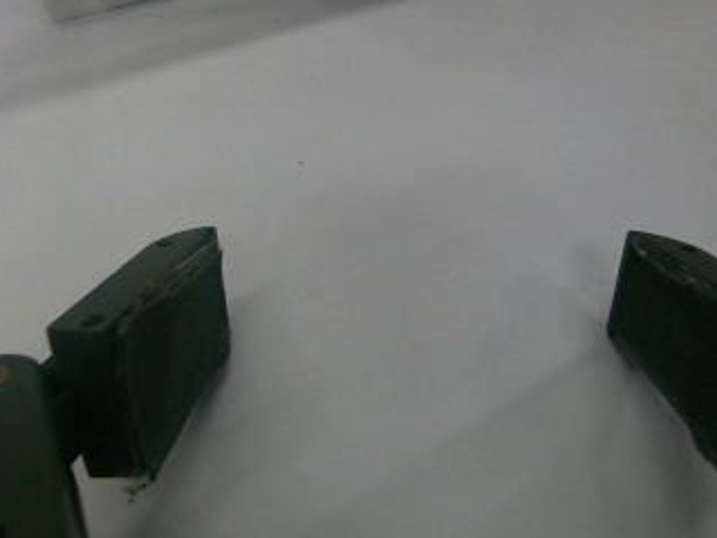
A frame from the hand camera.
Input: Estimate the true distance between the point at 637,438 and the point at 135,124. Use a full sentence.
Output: distance from the point at 637,438 to the point at 135,124 is roughly 5.8 in
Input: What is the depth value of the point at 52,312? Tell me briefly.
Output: The point at 52,312 sits 4.3 in from the camera.
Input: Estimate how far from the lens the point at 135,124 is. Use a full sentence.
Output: Seen from the camera, the point at 135,124 lies at a depth of 5.6 in.
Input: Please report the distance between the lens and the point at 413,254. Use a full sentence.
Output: From the look of it, the point at 413,254 is 4.5 in from the camera.
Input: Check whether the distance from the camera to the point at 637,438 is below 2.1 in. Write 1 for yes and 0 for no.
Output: 0
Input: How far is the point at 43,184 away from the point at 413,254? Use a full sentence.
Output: Going straight from the point at 43,184 to the point at 413,254 covers 3.8 in.
